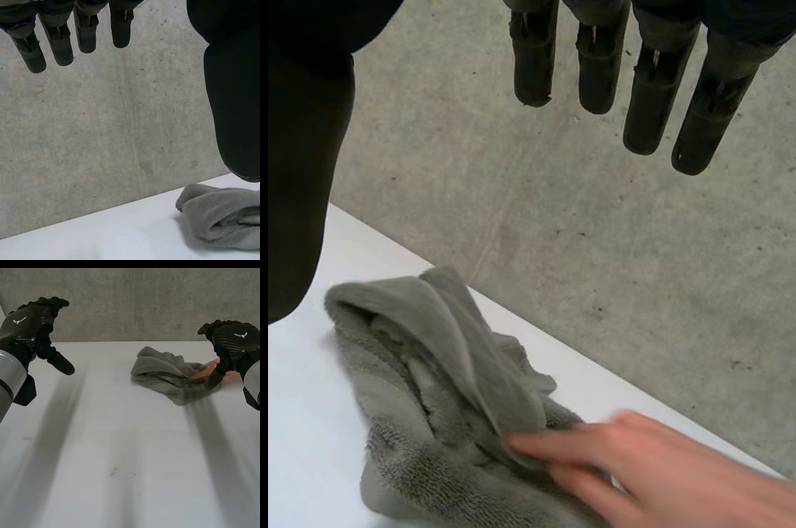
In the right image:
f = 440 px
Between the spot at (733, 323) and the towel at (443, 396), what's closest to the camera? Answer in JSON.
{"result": "towel at (443, 396)"}
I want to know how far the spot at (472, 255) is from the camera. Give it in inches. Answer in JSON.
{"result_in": 28.7}
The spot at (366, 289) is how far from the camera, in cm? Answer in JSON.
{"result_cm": 38.1}
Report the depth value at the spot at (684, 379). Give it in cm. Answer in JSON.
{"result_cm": 64.5}
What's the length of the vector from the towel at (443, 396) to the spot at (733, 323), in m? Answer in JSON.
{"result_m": 0.441}
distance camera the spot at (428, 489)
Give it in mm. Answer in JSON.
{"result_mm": 288}
